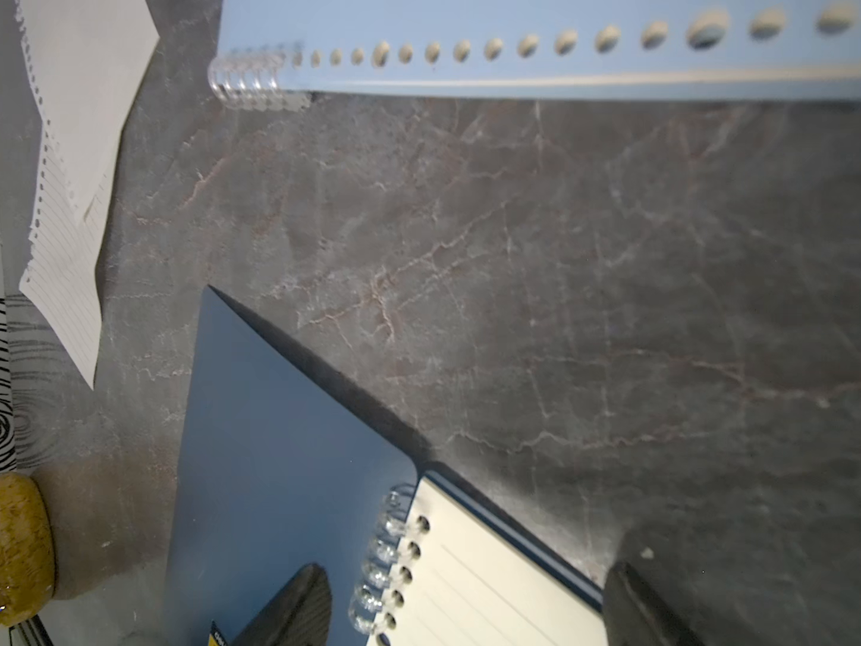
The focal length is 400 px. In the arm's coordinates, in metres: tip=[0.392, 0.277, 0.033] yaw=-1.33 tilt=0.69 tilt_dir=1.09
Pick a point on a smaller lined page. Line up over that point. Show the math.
Smaller lined page: at (496, 640)
Going straight down, the gripper lands at: (506, 546)
Offset right in the image ~ -0.004 m
Offset up in the image ~ -0.027 m
Image right, in the arm's axes = (cos(yaw), sin(yaw)) = (cos(-1.33), sin(-1.33)) = (0.238, -0.971)
Image up, in the arm's axes = (-sin(yaw), cos(yaw)) = (0.971, 0.238)
Move = offset right * image right + offset up * image up = -0.004 * (0.238, -0.971) + (-0.027) * (0.971, 0.238) = (-0.027, -0.003) m
Goal = tip + move = (0.392, 0.277) + (-0.027, -0.003) = (0.365, 0.274) m
Distance to move = sqrt((-0.027)**2 + (-0.003)**2) = 0.027 m
Already lined up (within 0.02 m)? 0.027 >= 0.02, so no
